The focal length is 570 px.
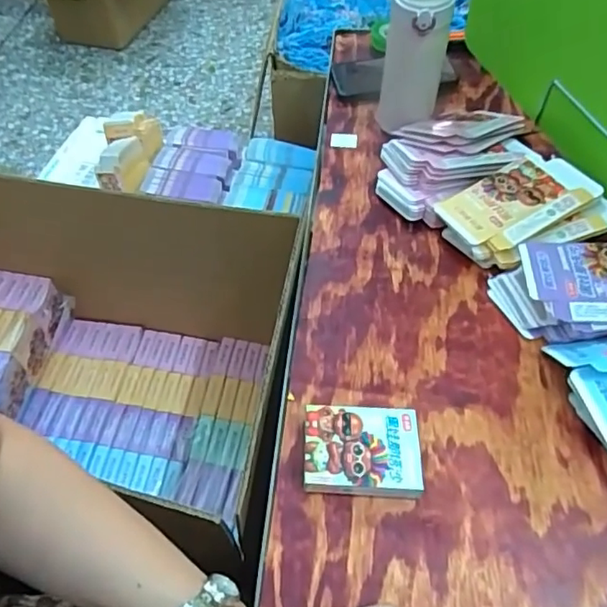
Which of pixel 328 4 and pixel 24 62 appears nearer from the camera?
pixel 328 4

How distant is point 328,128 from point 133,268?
1.111ft

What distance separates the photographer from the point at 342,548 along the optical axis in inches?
18.02

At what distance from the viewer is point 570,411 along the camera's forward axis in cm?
52.1

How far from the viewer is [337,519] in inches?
18.54

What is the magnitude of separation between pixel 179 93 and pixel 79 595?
161.9 cm

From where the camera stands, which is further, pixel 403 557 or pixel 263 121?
pixel 263 121

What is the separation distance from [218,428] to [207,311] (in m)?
0.174

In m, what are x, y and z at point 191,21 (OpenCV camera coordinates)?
(-0.406, -1.020, 1.957)

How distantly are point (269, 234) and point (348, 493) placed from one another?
29.5 centimetres

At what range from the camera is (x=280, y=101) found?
3.267 feet

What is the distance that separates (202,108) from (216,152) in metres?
0.802

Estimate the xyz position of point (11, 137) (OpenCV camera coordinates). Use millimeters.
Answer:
(-906, -514, 1670)

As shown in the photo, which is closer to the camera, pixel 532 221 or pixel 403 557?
pixel 403 557

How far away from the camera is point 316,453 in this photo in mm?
472

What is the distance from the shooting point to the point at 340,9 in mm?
1046

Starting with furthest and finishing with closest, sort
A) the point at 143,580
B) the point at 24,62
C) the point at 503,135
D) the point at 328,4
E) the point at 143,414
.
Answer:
the point at 24,62 → the point at 328,4 → the point at 143,414 → the point at 503,135 → the point at 143,580

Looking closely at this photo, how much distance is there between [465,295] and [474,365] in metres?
0.080

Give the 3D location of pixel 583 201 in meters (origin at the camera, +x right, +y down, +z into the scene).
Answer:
(0.281, -0.105, 0.587)

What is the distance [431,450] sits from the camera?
0.501 m

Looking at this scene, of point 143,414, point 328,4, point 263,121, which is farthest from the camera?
point 263,121

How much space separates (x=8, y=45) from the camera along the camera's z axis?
6.487ft

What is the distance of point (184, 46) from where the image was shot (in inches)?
75.19
